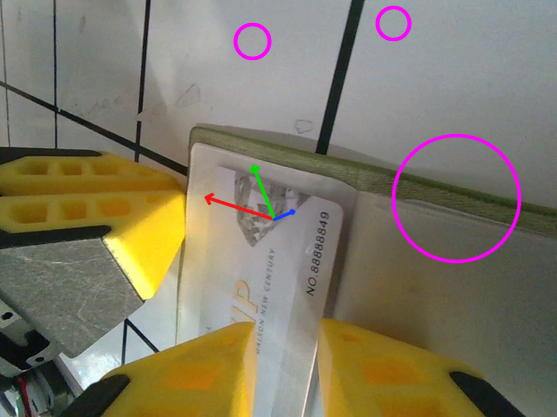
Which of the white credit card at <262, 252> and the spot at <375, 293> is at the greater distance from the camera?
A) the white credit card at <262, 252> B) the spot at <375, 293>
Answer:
A
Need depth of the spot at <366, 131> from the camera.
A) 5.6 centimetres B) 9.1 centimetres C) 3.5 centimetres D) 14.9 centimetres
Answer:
B
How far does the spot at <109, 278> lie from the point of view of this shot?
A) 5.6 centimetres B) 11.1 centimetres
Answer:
B
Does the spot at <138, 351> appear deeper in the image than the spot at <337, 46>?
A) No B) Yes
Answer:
B
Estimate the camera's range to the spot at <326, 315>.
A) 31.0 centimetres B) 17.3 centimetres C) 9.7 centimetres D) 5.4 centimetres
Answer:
C
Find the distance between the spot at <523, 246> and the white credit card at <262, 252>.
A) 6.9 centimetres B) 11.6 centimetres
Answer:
A
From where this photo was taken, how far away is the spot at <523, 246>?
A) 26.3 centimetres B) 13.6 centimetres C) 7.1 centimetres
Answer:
C
